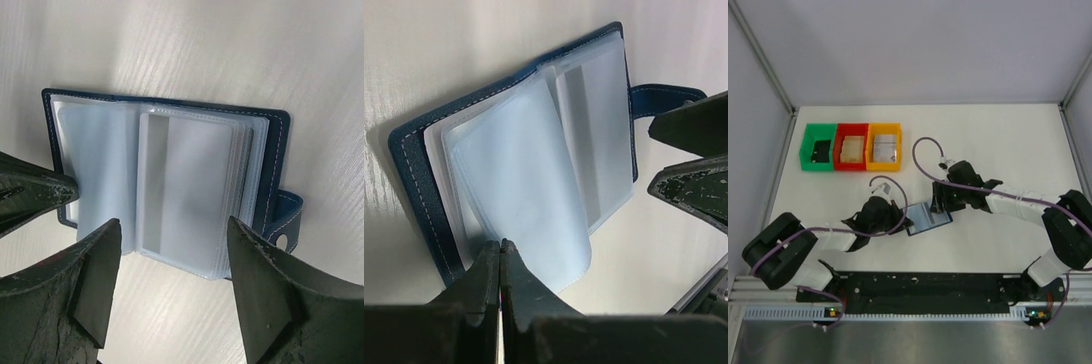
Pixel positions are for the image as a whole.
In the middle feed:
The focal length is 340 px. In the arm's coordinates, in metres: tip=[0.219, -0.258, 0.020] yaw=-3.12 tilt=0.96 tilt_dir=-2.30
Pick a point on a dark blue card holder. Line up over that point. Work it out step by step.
Dark blue card holder: at (413, 171)
Going straight down, the gripper lands at: (486, 243)
Offset right in the image ≈ -0.039 m
Offset up in the image ≈ 0.038 m
Image right, in the arm's axes = (cos(yaw), sin(yaw)) = (cos(-3.12), sin(-3.12)) = (-1.000, -0.022)
Image up, in the arm's axes = (-sin(yaw), cos(yaw)) = (0.022, -1.000)
Move = offset right * image right + offset up * image up = -0.039 * (-1.000, -0.022) + 0.038 * (0.022, -1.000) = (0.040, -0.037) m
Goal = tip + move = (0.219, -0.258) + (0.040, -0.037) = (0.259, -0.295) m
Length of the move = sqrt(0.040^2 + (-0.037)^2) = 0.054 m
Lined up before the move (within 0.02 m)? 0.054 >= 0.02, so no
